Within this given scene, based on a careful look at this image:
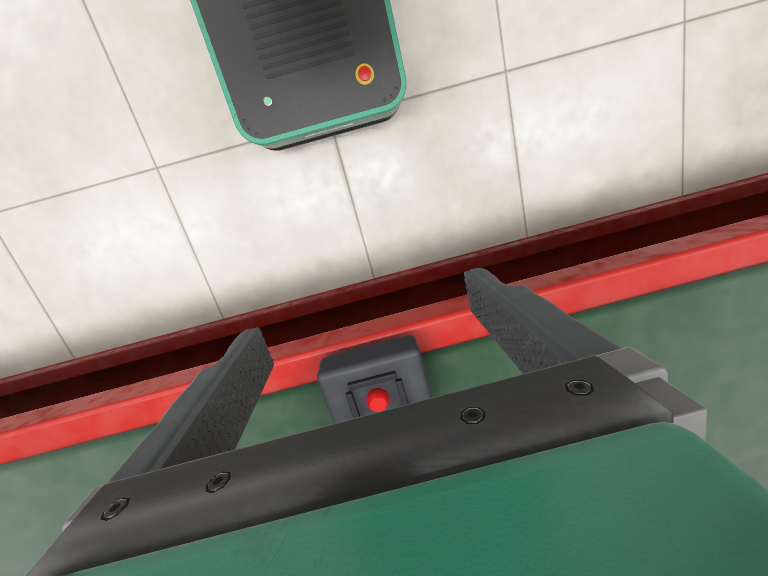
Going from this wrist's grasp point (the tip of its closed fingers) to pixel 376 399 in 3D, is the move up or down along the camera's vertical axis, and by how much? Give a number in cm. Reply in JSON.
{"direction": "down", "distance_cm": 11.5}

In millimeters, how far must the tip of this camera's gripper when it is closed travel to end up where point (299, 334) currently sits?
964

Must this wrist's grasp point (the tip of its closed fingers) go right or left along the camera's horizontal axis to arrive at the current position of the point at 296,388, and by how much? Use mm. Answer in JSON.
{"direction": "left", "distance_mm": 112}

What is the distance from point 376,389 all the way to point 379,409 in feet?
0.08

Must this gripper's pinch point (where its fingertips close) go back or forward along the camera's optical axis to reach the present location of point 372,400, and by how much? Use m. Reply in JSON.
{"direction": "forward", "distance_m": 0.224}

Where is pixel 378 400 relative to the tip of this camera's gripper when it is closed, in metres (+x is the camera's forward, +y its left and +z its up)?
(0.224, -0.003, -0.117)

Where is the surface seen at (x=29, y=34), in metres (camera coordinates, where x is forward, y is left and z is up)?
(1.021, 1.051, 0.751)

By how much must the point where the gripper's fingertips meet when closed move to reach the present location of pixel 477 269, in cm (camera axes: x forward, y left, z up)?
(-0.9, -5.7, 2.6)

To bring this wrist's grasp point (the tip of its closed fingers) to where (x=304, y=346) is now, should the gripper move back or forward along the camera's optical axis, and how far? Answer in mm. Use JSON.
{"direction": "forward", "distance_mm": 303}

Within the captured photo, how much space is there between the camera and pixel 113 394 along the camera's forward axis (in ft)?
1.65

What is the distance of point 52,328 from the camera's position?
1.29 meters

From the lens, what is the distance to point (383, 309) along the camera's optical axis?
1.10 metres

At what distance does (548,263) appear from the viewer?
1.09 metres

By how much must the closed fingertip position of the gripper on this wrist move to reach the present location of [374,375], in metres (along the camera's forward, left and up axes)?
(0.229, 0.002, -0.088)

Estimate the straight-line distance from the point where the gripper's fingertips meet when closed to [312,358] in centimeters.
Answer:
30.7

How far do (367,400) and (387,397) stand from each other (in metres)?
0.02

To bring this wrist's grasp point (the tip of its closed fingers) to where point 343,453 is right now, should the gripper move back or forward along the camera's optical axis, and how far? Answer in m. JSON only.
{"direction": "back", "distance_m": 0.120}

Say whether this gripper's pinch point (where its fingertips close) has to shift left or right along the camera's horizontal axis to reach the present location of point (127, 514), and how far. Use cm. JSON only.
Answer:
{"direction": "left", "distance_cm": 3.9}

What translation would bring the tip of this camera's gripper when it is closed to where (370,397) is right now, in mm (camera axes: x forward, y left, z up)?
(226, 7, -114)
